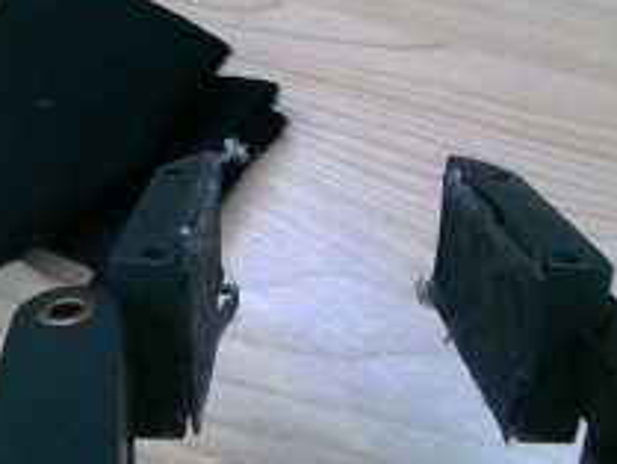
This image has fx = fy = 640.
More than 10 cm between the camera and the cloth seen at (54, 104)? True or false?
true
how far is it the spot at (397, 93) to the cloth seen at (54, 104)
11 cm
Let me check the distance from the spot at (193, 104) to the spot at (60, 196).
4 cm
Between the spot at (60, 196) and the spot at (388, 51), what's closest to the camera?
the spot at (60, 196)
